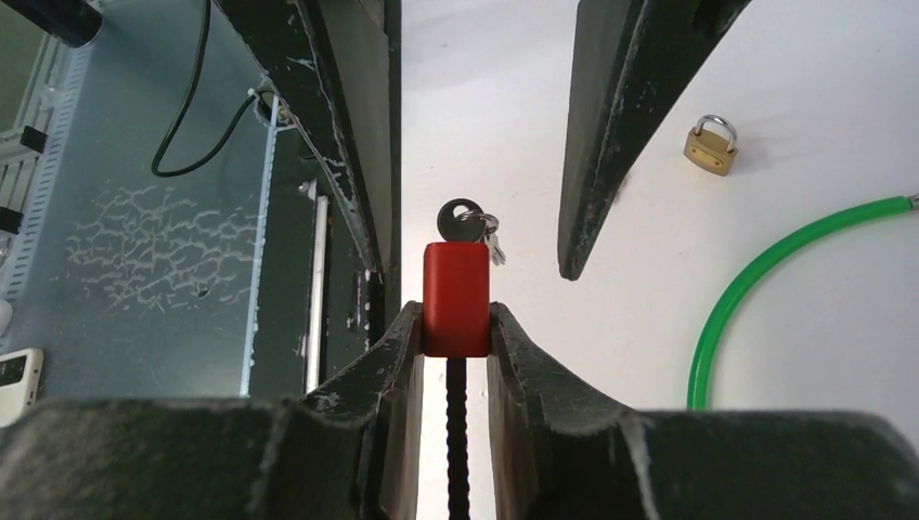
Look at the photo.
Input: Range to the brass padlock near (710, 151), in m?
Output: 0.349 m
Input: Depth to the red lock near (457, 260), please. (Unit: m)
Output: 0.124 m
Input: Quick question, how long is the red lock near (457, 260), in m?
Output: 0.030 m
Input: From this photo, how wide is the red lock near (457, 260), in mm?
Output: 17 mm
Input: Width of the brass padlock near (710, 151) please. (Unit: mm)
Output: 37 mm
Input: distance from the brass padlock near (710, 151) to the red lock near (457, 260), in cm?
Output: 30.4 cm
